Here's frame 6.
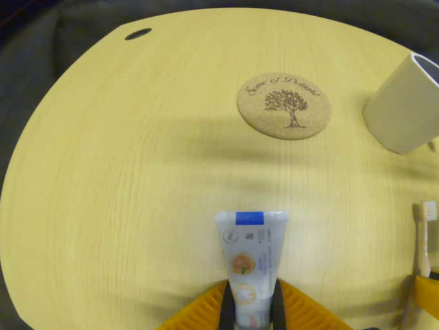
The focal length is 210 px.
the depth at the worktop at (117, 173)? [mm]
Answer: 176
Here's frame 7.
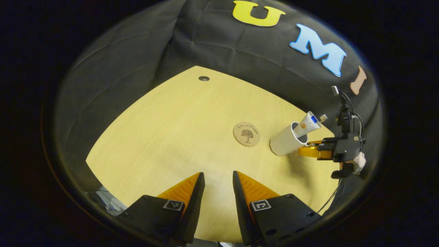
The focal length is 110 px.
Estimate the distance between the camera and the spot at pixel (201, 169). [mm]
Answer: 268
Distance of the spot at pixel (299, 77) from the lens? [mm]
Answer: 457
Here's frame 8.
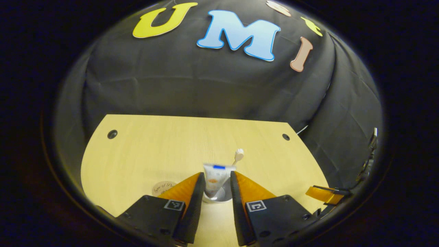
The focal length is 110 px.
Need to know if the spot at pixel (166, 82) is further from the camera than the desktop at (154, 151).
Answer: Yes.
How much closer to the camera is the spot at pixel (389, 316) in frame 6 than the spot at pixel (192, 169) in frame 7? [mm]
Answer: 170
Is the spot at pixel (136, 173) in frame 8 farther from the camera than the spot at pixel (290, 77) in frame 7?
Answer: No.
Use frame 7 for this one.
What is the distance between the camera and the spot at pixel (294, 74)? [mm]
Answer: 464
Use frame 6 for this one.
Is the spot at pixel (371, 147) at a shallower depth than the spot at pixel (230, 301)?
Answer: No.
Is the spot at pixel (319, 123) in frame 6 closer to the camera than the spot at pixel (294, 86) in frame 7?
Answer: Yes.
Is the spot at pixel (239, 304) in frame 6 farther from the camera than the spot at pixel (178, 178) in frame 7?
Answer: No.
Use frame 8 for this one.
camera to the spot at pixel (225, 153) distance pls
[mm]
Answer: 429
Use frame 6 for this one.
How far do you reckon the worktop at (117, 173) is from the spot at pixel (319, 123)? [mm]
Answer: 199
